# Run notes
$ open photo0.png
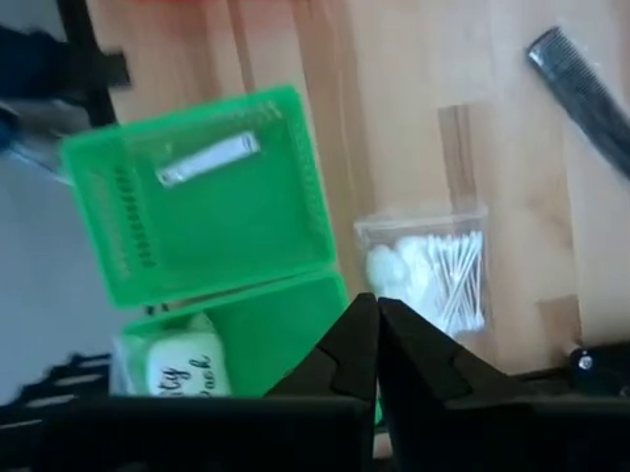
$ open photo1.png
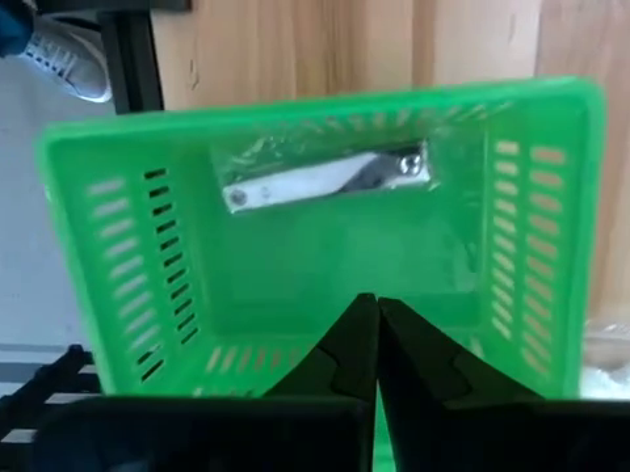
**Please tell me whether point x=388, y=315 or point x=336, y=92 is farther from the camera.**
point x=336, y=92

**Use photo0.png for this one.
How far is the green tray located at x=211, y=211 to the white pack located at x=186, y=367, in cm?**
11.3 cm

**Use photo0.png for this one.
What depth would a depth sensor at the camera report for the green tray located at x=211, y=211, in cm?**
32.6 cm

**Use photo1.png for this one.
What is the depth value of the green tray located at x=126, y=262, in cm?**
15.0 cm

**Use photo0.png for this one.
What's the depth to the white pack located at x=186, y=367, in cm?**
28.9 cm

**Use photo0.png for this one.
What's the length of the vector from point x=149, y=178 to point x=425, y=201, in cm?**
20.7 cm

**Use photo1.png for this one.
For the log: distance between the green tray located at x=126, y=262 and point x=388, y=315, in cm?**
10.1 cm

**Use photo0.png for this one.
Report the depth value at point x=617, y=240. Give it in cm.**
30.8 cm

